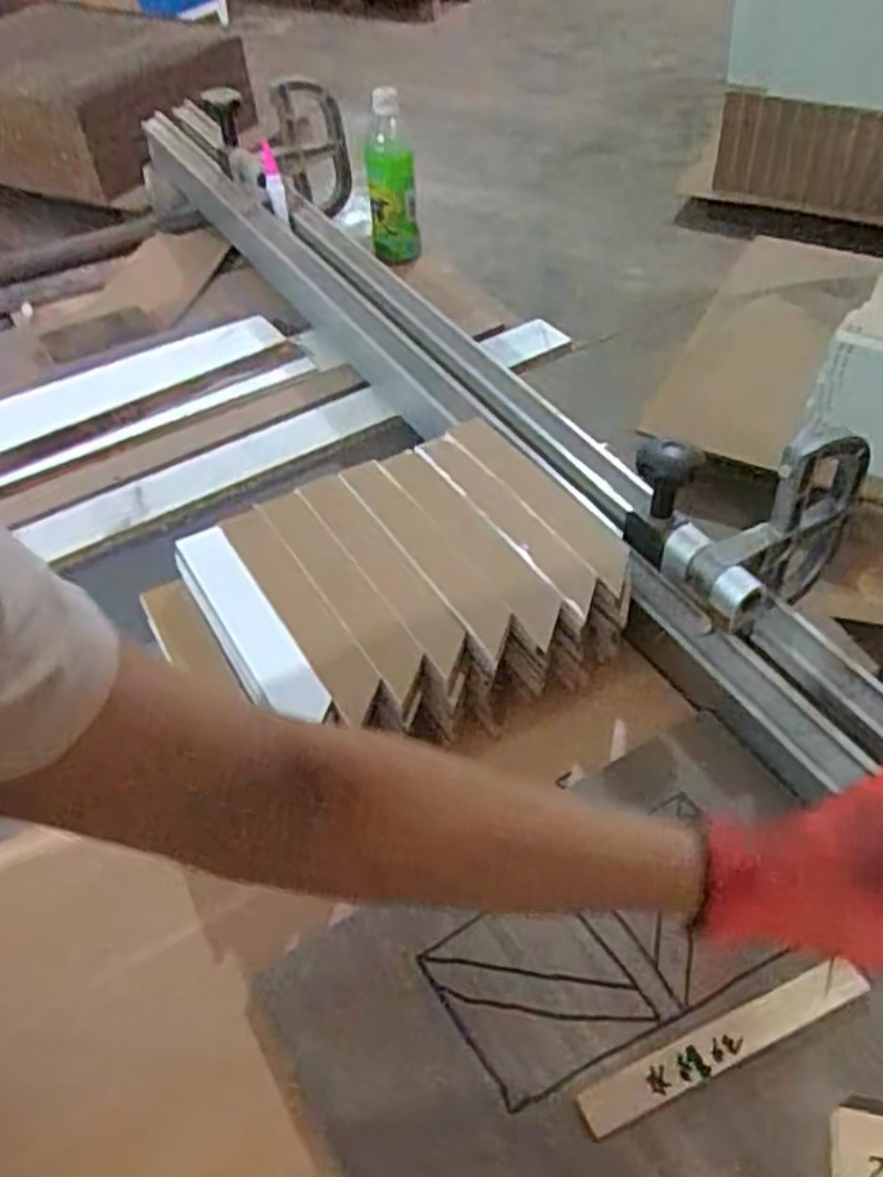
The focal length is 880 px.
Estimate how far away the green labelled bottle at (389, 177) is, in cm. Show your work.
Opposite edges: (381, 86), (397, 268)
Actual size ~ 24.8 cm
Size in the image = sqrt((397 - 381)**2 + (268 - 86)**2) = 183 px
Distance = focal length * actual size / size in the image = 880 * 24.8 / 183 = 119.3 cm
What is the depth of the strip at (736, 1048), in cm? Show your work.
Opposite edges: (583, 1119), (857, 972)
Actual size ~ 17.3 cm
Size in the image = sqrt((857 - 583)**2 + (1119 - 972)**2) = 311 px
Distance = focal length * actual size / size in the image = 880 * 17.3 / 311 = 49.0 cm
